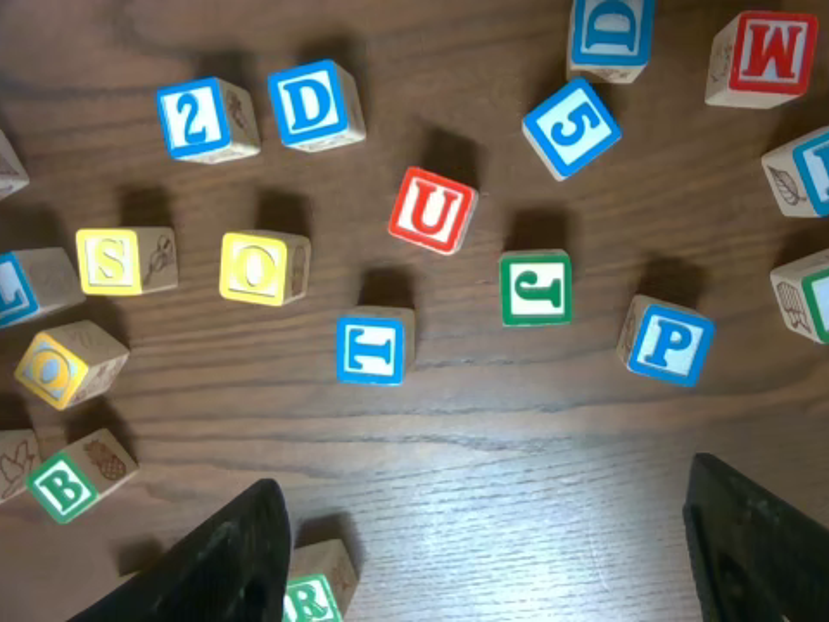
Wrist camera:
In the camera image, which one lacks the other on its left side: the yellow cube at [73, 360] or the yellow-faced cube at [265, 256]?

the yellow cube

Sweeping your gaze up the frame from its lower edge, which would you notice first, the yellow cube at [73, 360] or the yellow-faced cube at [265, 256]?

the yellow cube

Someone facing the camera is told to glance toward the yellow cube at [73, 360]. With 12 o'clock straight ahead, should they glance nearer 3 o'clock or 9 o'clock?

3 o'clock

